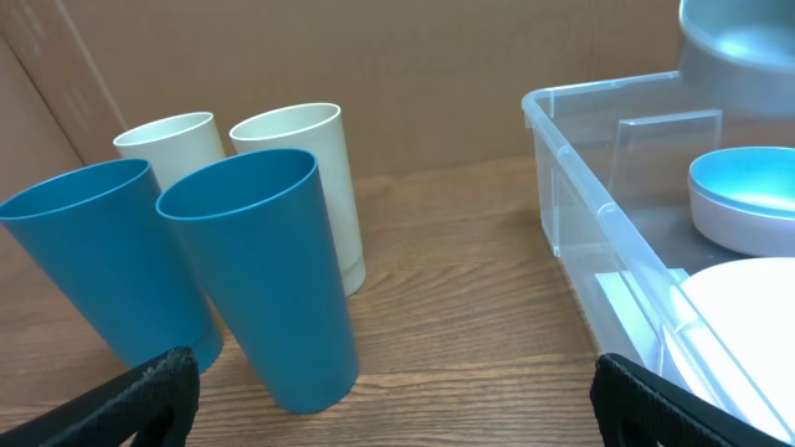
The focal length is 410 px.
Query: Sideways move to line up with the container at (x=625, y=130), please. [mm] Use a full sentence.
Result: The left/right displacement of the container at (x=625, y=130) relative to the tool tip is 217 millimetres right.
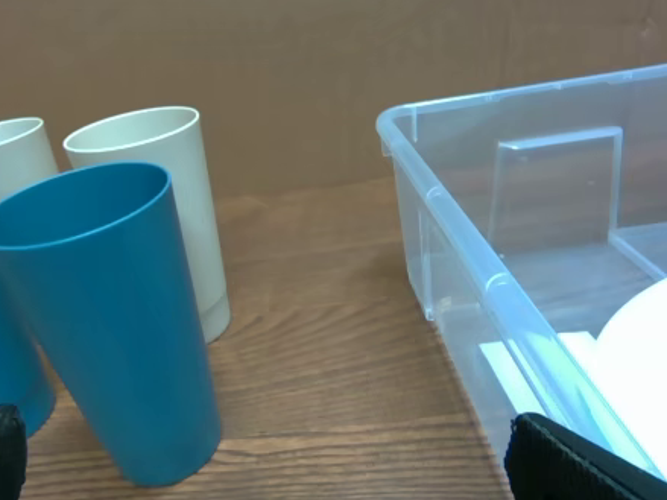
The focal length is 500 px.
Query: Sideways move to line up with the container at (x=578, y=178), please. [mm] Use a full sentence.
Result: The left/right displacement of the container at (x=578, y=178) relative to the tool tip is 250 millimetres right.
